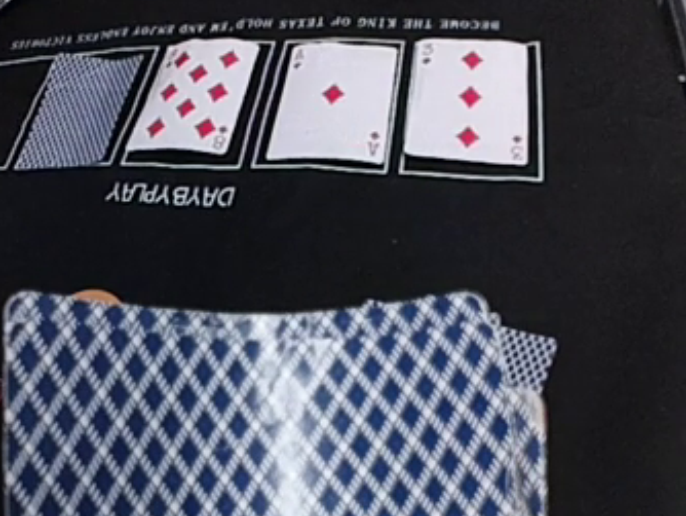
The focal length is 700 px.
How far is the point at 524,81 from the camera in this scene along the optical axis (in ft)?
1.184

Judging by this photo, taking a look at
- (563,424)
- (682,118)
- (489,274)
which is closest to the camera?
(563,424)

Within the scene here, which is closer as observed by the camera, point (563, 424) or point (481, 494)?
point (481, 494)

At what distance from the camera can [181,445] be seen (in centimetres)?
6.7

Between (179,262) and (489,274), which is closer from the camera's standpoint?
(489,274)

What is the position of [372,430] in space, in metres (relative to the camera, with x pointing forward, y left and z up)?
(0.073, -0.003, -0.018)

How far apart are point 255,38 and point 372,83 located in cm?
8.7

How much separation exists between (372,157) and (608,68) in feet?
0.466

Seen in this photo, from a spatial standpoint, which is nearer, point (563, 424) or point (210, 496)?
point (210, 496)

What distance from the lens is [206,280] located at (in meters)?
0.331

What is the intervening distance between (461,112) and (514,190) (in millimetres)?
55

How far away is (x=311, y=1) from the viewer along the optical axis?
1.383ft

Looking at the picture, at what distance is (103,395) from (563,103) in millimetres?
331

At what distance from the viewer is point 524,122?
34.9cm

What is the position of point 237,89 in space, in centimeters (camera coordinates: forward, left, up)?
(38.8, 5.9, 9.6)

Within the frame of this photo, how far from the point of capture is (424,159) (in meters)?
0.347

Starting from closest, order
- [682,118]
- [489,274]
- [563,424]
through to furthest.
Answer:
1. [563,424]
2. [489,274]
3. [682,118]

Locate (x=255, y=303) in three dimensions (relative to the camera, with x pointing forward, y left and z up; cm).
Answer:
(32.1, 4.0, -2.1)

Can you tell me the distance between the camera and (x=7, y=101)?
422 millimetres

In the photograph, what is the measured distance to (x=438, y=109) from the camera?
1.181 feet

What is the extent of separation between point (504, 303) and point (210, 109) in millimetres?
194

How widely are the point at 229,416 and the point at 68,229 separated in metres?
0.321

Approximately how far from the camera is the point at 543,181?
12.99 inches
